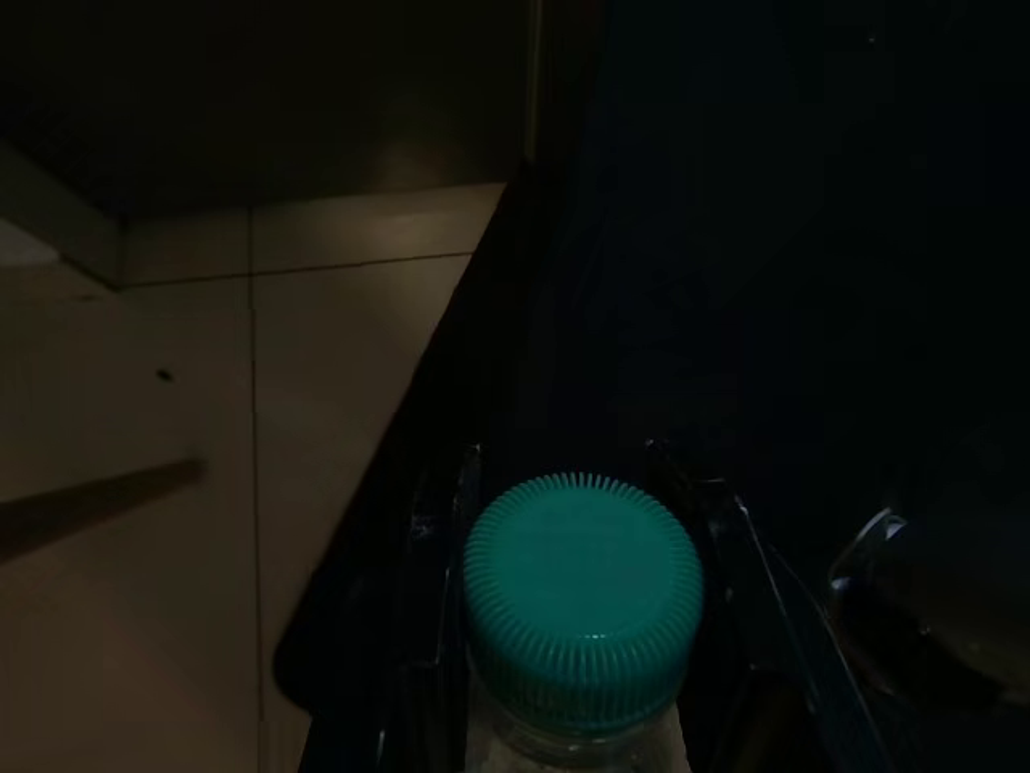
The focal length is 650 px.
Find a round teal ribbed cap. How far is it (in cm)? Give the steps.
Position in the image: (585, 583)
Edges: (583, 474), (583, 731)
Apparent span = 731 - 474 = 257 px
Physical span ≈ 2.9 cm
Distance = focal length · physical span / apparent span = 650 · 2.9 / 257 = 7.3 cm
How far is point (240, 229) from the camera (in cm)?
74.4
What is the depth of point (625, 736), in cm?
7.2
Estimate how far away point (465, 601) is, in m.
0.073
